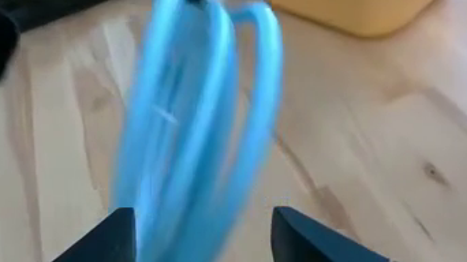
end-effector offset to the light blue coil near 183,180 (centimetres; positive means right and up and forward): [-0.7, +0.9, +1.0]
